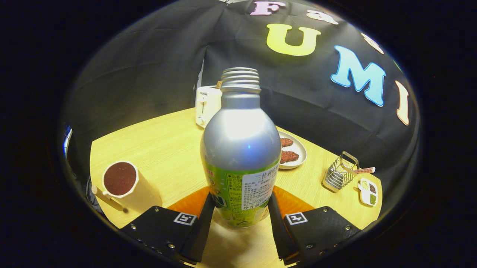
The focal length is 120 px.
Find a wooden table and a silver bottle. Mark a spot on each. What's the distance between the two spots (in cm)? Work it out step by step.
Wooden table: at (167, 149), depth: about 34.6 cm
Silver bottle: at (240, 141), depth: about 7.2 cm
Difference across the image: about 24.2 cm
Depth difference = 34.6 - 7.2 = 27.4 cm
Distance = sqrt(difference across the image^2 + depth difference^2) = sqrt(24.2^2 + 27.4^2) = 36.6 cm
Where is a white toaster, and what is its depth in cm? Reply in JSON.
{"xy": [206, 104], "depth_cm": 40.2}
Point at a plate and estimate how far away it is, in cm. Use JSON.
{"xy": [300, 150], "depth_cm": 37.6}
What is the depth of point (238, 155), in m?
0.072
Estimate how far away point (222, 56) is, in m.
0.717
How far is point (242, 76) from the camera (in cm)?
7.2
